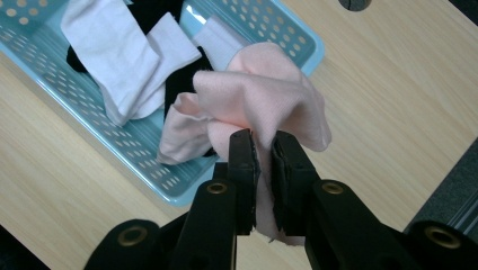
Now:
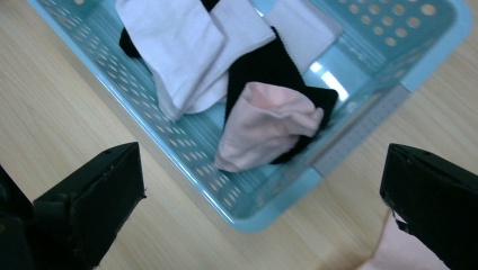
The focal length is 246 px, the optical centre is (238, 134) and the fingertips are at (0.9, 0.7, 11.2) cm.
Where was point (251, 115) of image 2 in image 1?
[178, 119]
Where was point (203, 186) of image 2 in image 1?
[144, 175]
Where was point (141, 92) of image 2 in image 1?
[90, 103]
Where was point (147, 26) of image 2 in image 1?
[92, 45]
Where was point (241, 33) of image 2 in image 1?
[174, 52]
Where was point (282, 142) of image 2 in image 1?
[207, 138]
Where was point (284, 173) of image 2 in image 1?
[213, 163]
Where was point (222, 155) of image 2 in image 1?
[162, 152]
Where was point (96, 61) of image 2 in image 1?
[46, 79]
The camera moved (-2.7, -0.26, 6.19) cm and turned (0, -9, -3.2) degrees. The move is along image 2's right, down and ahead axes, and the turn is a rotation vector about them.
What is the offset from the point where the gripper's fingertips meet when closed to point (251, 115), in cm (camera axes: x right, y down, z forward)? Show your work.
Same point in image 1: (178, 119)
Lens distortion: small
Corrected for the turn = (178, 119) rotated by (0, 9, 3.2) degrees = (219, 117)
Parallax in x = 219 - 251 = -32 px
Pixels from centre = 219 - 238 = -19 px
Depth = (focal length * move right - pixels from centre * move ahead) / parallax = (246 * (-2.7) - (-19) * 6.19) / (-32) = (-664.2 - (-117.61)) / (-32) = -546.59 / (-32) = 17.1 cm
Right of the camera = (x - centre x) * depth / focal length = (251 - 238) * 17.1 / 246 = 0.9 cm
Down from the camera = (y - centre y) * depth / focal length = (115 - 134) * 17.1 / 246 = -1.3 cm
Offset = (right, down, depth) - fingertips = (0.9, -1.3, 17.1) - (0.9, 0.7, 11.2) = (0.0, -2.0, 5.9) cm
Between the fingers? no
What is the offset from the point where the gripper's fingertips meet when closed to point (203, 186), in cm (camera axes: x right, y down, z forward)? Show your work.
Same point in image 1: (144, 175)
Lens distortion: small
Corrected for the turn = (144, 175) rotated by (0, 9, 3.2) degrees = (184, 169)
Parallax in x = 184 - 203 = -19 px
Pixels from centre = 184 - 238 = -54 px
Depth = (focal length * move right - pixels from centre * move ahead) / parallax = (246 * (-2.7) - (-54) * 6.19) / (-19) = (-664.2 - (-334.26)) / (-19) = -329.94 / (-19) = 17.4 cm
Right of the camera = (x - centre x) * depth / focal length = (203 - 238) * 17.4 / 246 = -2.5 cm
Down from the camera = (y - centre y) * depth / focal length = (186 - 134) * 17.4 / 246 = 3.7 cm
Offset = (right, down, depth) - fingertips = (-2.5, 3.7, 17.4) - (0.9, 0.7, 11.2) = (-3.4, 3.0, 6.2) cm
Between the fingers? no
